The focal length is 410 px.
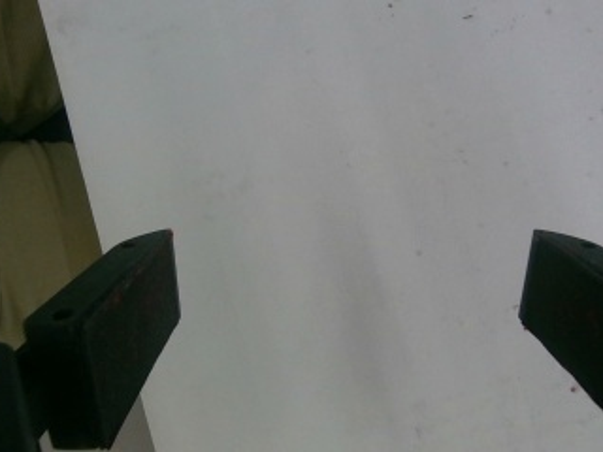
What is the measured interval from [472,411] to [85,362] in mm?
201

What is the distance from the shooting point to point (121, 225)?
22.3 cm

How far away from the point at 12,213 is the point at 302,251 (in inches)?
10.12

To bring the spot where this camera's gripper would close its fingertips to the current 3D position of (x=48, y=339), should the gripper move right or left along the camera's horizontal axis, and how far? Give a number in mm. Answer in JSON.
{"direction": "left", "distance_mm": 48}

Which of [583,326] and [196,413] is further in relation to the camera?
[196,413]

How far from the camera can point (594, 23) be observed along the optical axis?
206mm

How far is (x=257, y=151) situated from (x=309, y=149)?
2.8 cm

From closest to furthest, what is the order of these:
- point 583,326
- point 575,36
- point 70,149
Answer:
point 583,326, point 575,36, point 70,149

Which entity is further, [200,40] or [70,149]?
[70,149]

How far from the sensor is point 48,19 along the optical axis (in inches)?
9.03

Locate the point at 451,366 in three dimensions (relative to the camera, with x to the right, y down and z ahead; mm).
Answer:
(77, 72, 207)

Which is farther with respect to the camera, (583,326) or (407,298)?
(407,298)

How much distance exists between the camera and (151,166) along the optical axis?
0.222m

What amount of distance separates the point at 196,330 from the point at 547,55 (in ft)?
0.764

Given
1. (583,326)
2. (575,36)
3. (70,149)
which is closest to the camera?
(583,326)

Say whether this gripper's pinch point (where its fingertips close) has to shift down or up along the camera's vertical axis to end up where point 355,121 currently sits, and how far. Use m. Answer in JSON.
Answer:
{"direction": "up", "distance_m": 0.061}

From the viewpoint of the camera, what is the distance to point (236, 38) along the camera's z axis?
0.723 ft

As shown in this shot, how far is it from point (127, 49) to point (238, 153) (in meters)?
0.085

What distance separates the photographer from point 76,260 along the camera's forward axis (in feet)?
1.079

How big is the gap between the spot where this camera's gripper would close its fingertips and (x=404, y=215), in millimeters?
108

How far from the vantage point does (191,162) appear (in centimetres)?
22.1

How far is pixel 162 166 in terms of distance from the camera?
0.728 ft

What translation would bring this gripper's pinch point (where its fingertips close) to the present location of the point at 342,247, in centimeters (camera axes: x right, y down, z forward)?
(1.0, 0.5, 10.1)

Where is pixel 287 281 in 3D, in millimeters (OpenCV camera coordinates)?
(-7, 29, 215)

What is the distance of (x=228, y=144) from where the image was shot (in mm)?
219

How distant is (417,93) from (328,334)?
0.440 ft

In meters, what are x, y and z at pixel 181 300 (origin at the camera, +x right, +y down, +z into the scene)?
(-0.063, 0.040, 0.219)
